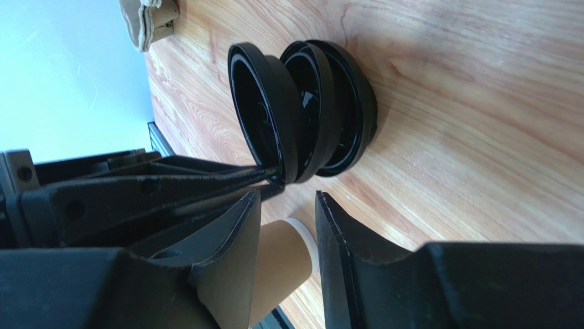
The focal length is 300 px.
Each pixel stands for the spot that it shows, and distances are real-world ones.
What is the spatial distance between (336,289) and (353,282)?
0.026 m

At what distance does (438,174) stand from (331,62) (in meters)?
0.088

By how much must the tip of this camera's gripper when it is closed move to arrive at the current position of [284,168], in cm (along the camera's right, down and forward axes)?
(-0.2, -1.4, 1.2)

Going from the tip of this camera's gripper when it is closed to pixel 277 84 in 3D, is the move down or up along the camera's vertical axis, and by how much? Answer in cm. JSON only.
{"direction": "up", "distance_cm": 5.7}

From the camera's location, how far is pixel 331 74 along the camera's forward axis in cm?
16.4

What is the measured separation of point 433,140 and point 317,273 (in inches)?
7.65

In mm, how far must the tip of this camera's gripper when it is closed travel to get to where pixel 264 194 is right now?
31

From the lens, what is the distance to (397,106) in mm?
171

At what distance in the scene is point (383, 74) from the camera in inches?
6.80

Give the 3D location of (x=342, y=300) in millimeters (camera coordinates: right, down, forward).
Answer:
(14, 36, 78)

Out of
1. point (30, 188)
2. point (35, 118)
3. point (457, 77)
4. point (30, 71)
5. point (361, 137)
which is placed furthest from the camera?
point (35, 118)

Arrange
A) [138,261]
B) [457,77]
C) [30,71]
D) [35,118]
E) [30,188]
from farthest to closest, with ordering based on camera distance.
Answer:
[35,118], [30,71], [457,77], [30,188], [138,261]

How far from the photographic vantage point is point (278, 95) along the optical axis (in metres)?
0.148

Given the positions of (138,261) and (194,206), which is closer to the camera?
(138,261)

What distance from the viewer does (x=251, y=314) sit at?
9.11 inches

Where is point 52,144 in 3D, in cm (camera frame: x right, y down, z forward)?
(-53.4, -4.3, 66.0)

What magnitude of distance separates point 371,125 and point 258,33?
147mm

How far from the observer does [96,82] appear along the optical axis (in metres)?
0.631

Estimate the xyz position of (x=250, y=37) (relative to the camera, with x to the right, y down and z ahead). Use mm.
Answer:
(-35, -117, 273)

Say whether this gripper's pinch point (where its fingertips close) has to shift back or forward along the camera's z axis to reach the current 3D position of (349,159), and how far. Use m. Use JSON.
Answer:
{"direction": "forward", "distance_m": 0.032}

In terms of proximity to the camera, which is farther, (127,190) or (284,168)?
(284,168)

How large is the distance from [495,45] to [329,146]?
0.089 meters

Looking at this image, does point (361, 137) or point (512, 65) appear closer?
point (512, 65)

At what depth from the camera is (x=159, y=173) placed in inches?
7.00

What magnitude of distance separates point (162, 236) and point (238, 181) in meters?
0.048

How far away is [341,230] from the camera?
0.303ft

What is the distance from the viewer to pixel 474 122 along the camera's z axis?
14.0cm
